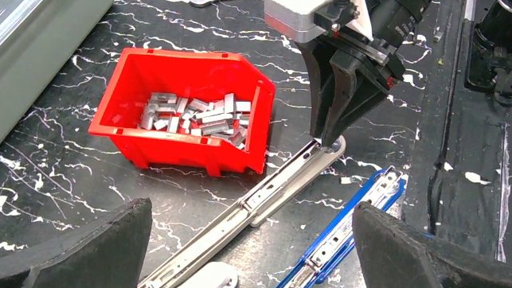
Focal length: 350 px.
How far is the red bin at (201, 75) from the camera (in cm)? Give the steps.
Physical size ≈ 18.7 cm
Opposite edges: (100, 102), (269, 119)
Size in the image = √((269 - 100)² + (119 - 102)²) = 170 px
Depth = focal length × physical size / size in the image = 350 × 18.7 / 170 = 38.5 cm
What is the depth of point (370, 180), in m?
0.389
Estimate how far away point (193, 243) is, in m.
0.347
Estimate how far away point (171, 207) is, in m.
0.392
